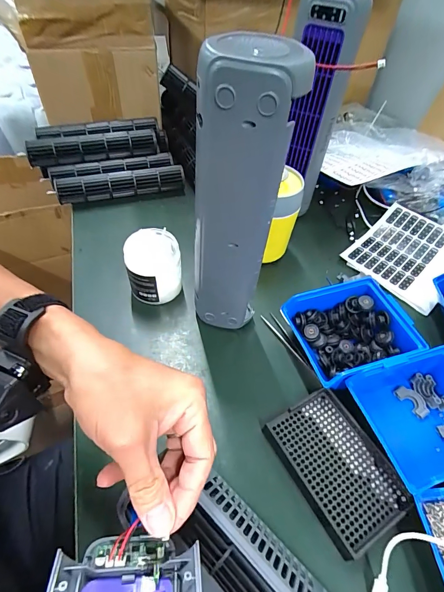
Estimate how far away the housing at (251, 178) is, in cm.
35.0
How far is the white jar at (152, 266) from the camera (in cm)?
46.7
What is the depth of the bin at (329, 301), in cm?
42.2
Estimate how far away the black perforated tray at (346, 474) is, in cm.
34.4
